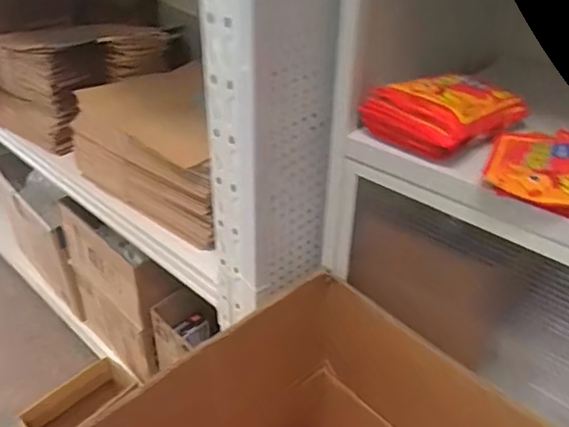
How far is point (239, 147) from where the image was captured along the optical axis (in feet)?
1.83

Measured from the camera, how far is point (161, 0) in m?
1.36

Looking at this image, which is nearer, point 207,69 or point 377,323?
point 207,69

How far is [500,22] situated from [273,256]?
0.46m

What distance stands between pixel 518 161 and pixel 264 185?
0.25 meters

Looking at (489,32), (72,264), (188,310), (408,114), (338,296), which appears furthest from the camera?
(72,264)

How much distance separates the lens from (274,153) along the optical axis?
57.0cm

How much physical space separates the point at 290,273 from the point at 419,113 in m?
0.28

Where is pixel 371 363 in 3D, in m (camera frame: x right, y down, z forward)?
(0.118, 0.204, 0.720)

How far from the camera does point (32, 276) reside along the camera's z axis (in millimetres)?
1514

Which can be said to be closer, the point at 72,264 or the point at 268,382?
the point at 268,382

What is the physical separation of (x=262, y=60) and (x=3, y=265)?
1448 mm

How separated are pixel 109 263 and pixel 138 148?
0.39 meters

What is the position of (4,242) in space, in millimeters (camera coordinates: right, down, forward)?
(-885, 90, 1674)

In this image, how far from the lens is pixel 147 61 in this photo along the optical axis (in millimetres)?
948

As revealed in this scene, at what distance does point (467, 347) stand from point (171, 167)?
54.6cm

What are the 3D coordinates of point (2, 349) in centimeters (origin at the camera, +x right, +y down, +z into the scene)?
(-77.2, 37.2, 145.3)

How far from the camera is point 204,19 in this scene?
507 mm

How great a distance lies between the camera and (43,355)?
4.715ft

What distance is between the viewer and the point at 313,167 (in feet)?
2.08

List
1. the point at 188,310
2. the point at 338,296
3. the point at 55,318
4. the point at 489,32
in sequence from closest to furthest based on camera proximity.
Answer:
the point at 338,296 → the point at 489,32 → the point at 188,310 → the point at 55,318

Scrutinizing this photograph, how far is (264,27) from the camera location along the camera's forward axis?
475mm

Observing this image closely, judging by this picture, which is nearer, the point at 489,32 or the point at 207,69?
the point at 207,69
